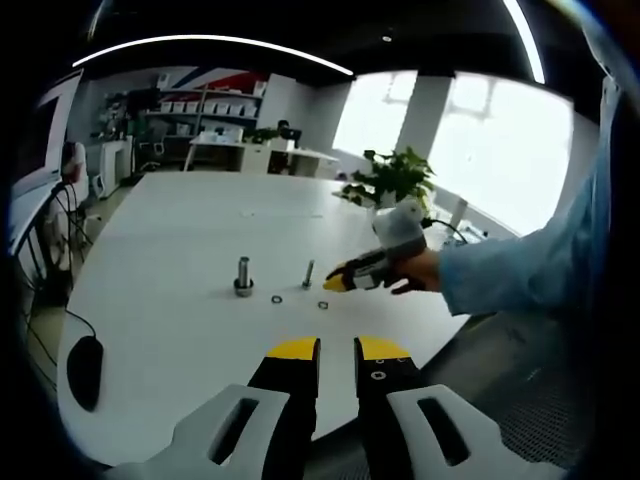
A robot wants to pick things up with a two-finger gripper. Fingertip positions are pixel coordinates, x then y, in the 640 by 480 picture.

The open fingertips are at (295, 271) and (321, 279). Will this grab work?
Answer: Yes

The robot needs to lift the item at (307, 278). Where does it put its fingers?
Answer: [[294, 272], [321, 278]]

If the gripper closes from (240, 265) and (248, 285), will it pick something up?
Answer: Yes

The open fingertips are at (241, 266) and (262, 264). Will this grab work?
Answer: No

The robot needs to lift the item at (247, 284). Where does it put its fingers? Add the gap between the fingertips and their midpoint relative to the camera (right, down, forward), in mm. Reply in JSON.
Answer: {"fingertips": [[233, 275], [253, 274]], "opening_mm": 35, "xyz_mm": [-148, 52, 321]}

